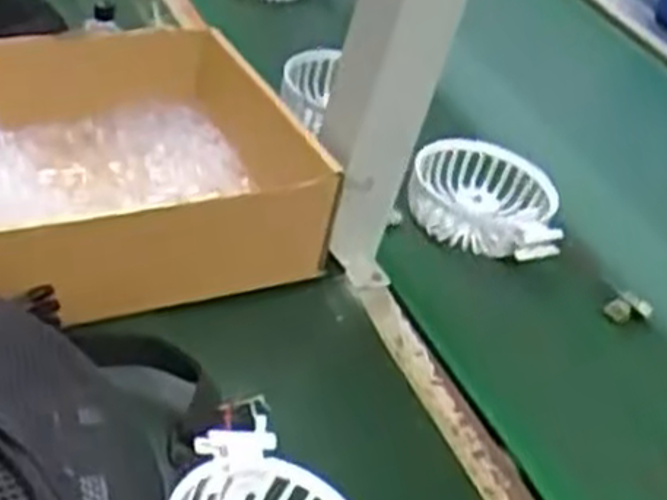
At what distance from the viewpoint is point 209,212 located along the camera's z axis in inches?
20.34

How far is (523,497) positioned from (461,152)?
0.842 ft

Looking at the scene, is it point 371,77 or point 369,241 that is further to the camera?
point 369,241

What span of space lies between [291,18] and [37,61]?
0.327m

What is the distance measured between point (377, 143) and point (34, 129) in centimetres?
20.9

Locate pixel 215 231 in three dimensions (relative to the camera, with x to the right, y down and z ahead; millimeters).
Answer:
(-58, -9, 527)

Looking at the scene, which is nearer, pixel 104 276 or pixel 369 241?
pixel 104 276

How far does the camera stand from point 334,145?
0.565 meters

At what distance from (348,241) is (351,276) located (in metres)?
0.020

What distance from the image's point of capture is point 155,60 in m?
0.647

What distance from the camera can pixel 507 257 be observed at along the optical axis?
65.9 cm

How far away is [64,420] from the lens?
43.9cm

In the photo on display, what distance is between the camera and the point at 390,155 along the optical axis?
58.3 centimetres

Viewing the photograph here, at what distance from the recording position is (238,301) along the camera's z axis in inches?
22.45

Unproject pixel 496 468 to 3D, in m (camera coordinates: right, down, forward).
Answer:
(0.077, 0.105, 0.528)

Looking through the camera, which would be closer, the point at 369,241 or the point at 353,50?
the point at 353,50

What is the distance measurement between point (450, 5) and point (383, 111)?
6.3cm

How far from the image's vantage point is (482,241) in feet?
2.173

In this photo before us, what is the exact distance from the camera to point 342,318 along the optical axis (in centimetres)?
57.9

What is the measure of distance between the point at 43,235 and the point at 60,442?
10.2 centimetres

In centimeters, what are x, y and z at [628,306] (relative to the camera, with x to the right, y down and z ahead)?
(16.5, 3.2, 63.5)
